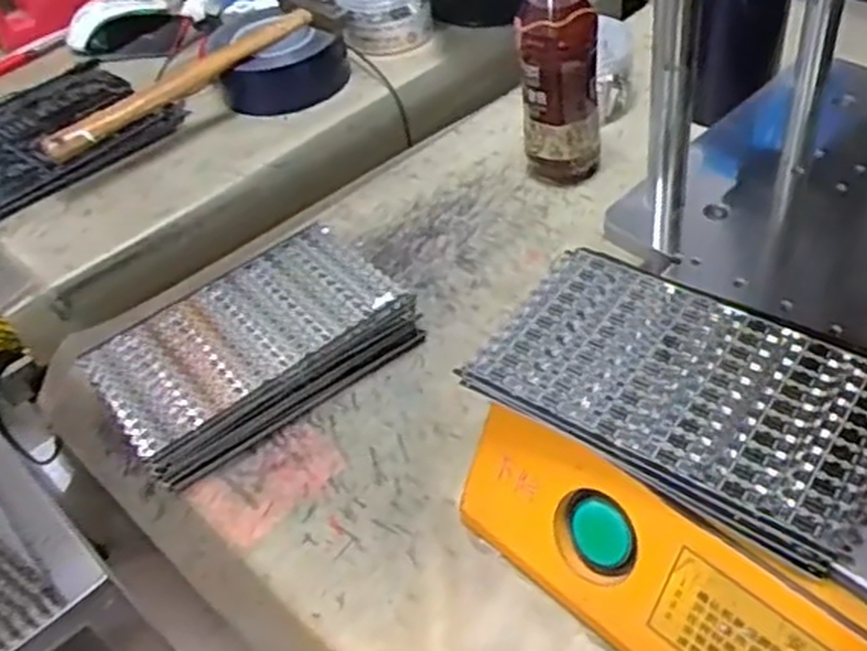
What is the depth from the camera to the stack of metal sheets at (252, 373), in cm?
59.2
